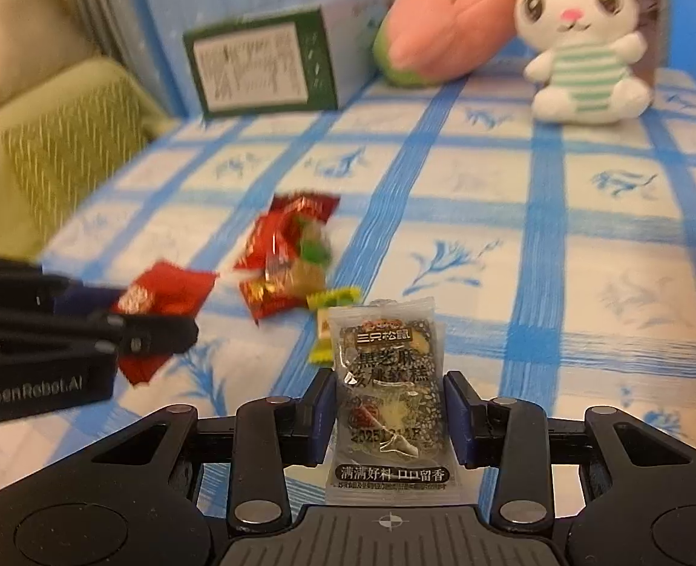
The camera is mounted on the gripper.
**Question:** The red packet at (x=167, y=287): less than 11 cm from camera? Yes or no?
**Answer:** no

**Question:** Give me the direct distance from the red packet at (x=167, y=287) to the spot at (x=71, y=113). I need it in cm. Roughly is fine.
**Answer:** roughly 115 cm

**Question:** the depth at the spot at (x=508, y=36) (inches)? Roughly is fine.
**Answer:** roughly 18 in

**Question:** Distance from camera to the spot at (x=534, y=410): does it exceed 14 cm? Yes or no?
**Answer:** no

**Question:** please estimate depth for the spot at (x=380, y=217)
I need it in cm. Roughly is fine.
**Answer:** roughly 33 cm

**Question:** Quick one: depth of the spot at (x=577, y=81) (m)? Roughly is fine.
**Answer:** roughly 0.35 m

